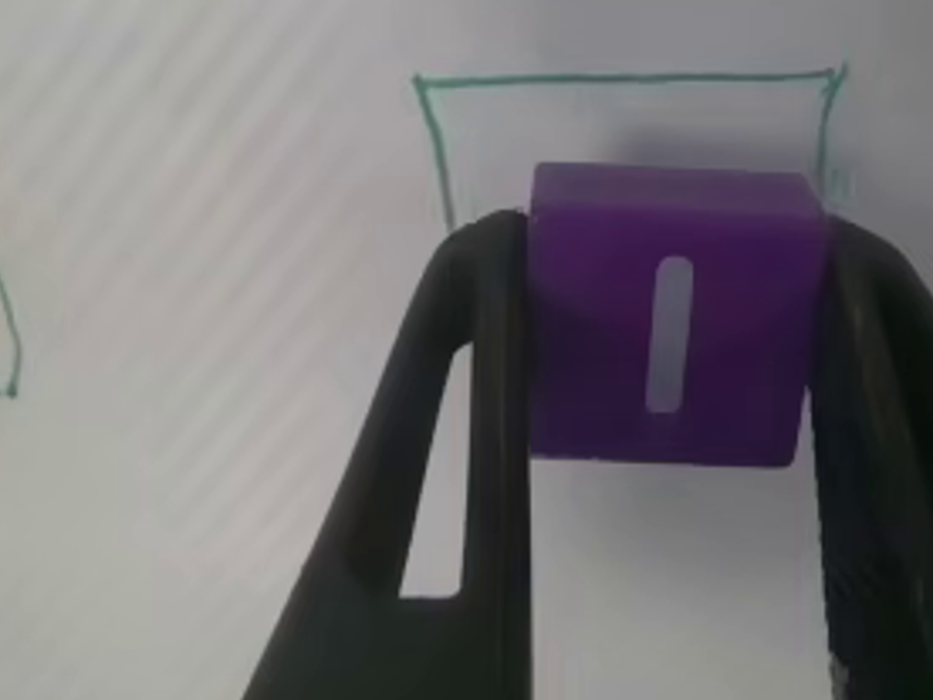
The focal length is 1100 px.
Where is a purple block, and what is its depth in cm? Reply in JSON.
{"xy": [671, 251], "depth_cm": 10.9}
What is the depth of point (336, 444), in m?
0.159
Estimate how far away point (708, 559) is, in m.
0.169
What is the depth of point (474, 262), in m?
0.113
